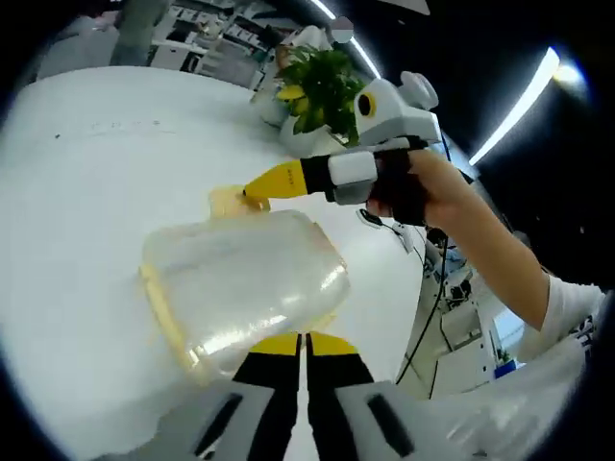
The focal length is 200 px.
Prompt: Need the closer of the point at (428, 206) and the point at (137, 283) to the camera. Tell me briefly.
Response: The closer one is the point at (137, 283).

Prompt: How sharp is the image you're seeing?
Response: It's rather soft and blurry, with dark corners from the wide-angle lens.

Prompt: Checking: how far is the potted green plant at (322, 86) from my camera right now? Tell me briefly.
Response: The potted green plant at (322, 86) sits about 14.6 inches away.

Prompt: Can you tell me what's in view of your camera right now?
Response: A white table holds a clear plastic container and a leafy plant, while a person's hand holds a yellow-tipped gripper device over the table and my own yellow-tipped gripper points in from the bottom.

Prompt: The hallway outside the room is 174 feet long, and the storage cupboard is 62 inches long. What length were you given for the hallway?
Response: 174 feet

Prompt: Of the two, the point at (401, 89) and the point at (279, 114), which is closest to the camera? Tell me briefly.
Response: Pretty sure it's the point at (401, 89).

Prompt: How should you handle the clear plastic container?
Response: Grip its edge gently, without squeezing hard.

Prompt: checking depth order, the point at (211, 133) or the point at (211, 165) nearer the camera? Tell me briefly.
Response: The point at (211, 165) is closest.

